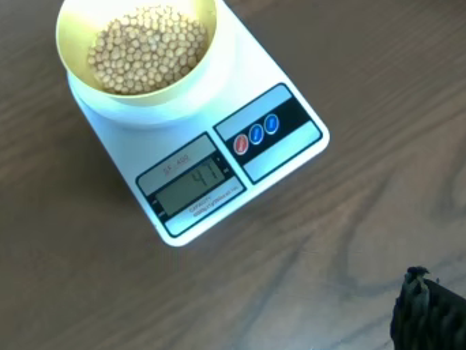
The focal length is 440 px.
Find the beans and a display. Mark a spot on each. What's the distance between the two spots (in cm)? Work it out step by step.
Beans: pixel (147, 46), depth ≈ 34.2 cm
Display: pixel (194, 185), depth ≈ 33.7 cm
Difference across the image ≈ 11.3 cm
Depth difference = 34.2 - 33.7 = 0.5 cm
Straight-line distance = sqrt(difference across the image^2 + depth difference^2) = sqrt(11.3^2 + 0.5^2) = 11.3 cm
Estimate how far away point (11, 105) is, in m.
0.400
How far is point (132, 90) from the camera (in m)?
0.336
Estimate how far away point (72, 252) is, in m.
0.350
